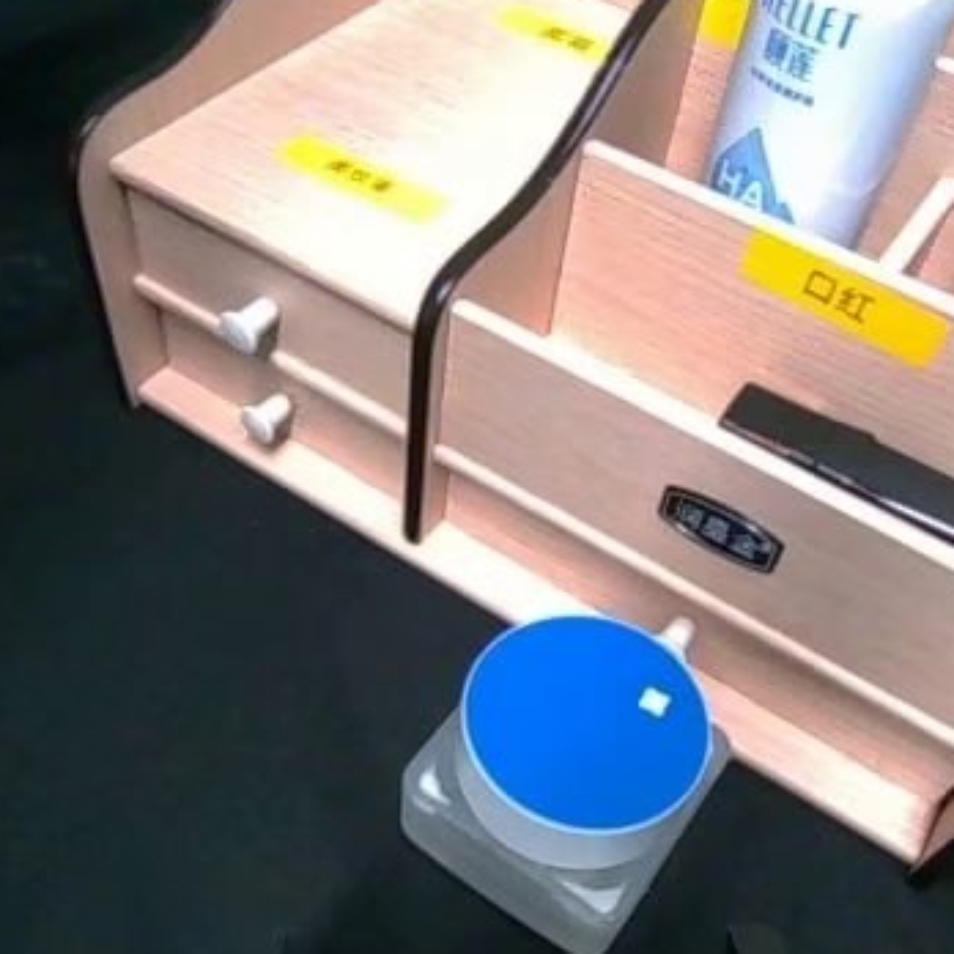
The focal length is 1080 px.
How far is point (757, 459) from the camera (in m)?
0.229
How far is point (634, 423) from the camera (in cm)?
24.1
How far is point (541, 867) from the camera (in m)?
0.230
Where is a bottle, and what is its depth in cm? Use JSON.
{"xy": [842, 37], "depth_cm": 22.6}
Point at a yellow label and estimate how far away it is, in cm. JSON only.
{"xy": [886, 319], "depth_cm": 24.9}
